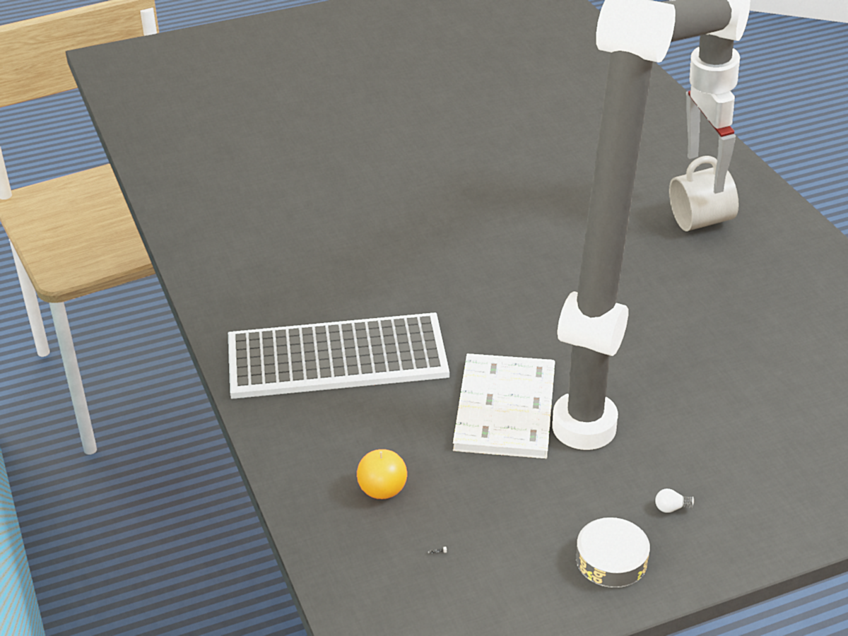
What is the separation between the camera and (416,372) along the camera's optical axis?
1.926m

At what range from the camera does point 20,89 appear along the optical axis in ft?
9.733

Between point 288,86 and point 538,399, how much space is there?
959 millimetres

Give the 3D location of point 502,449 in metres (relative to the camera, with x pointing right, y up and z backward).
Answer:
(0.103, -0.172, -1.816)

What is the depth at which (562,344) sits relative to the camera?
198.9 cm

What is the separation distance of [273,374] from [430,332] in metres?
0.233

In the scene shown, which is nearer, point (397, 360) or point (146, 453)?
point (397, 360)

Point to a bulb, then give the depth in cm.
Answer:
(672, 501), 171.9 cm

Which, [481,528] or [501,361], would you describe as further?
[501,361]

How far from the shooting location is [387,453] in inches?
68.68

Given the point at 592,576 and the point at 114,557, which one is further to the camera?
the point at 114,557

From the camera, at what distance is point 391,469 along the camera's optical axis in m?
1.728

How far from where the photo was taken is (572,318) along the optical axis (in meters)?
1.715

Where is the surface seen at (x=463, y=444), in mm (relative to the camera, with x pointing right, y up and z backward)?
(51, -166, -1819)

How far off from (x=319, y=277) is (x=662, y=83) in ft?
2.715

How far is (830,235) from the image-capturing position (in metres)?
2.184

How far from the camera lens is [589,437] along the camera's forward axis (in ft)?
5.924

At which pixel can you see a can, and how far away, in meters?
[613, 552], 1.642 meters

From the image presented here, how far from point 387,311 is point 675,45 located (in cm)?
277.8
